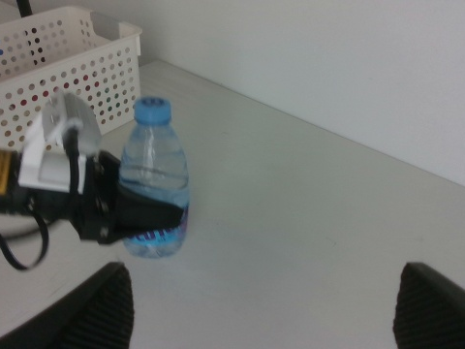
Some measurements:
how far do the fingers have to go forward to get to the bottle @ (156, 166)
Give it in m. That'd be 0.294 m.
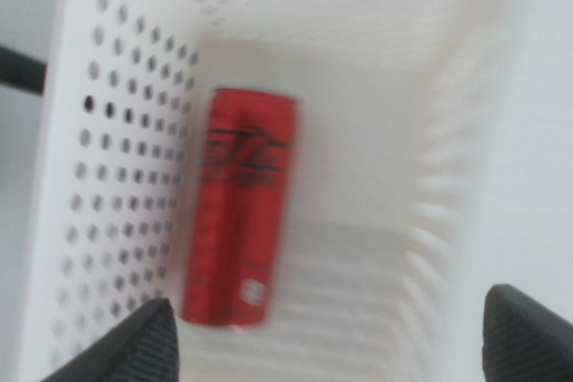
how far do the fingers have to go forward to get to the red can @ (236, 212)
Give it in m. That'd be 0.148 m.
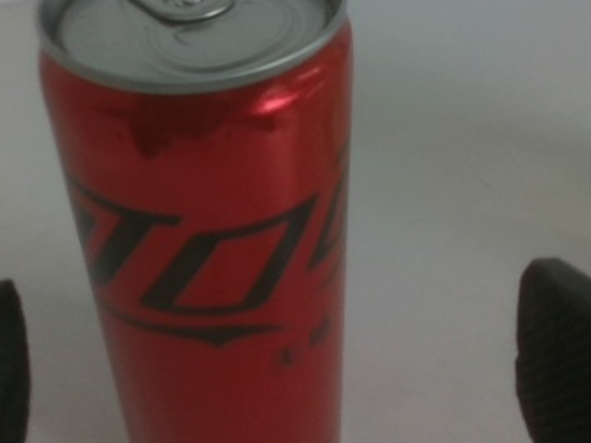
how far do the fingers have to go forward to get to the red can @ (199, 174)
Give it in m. That'd be 0.018 m.
